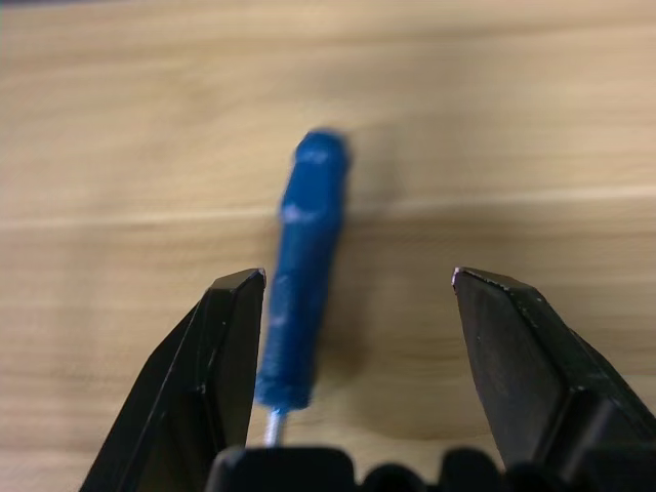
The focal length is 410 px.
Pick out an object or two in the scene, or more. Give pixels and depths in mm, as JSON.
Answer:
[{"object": "blue screwdriver", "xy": [302, 271], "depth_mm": 129}]

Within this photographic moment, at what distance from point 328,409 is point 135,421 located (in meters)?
0.075

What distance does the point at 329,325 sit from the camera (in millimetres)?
132

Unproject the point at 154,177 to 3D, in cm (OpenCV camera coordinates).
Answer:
(-6.7, -2.7, 15.6)

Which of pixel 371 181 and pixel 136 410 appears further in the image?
pixel 371 181

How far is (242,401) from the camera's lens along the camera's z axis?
8.2cm

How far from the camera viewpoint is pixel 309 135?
0.470 feet

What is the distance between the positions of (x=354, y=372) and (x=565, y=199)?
0.301ft

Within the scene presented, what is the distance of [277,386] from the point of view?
0.388ft

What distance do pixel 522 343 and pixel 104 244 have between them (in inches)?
5.68

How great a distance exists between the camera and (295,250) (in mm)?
131

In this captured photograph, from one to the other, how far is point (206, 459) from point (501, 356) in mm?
59

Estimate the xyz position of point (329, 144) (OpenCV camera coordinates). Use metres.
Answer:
(0.001, -0.036, 0.140)

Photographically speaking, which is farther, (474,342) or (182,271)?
(182,271)

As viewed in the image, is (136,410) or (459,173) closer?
(136,410)

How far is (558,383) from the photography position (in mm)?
64

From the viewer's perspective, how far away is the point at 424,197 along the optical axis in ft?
0.466

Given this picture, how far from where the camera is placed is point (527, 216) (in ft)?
0.446
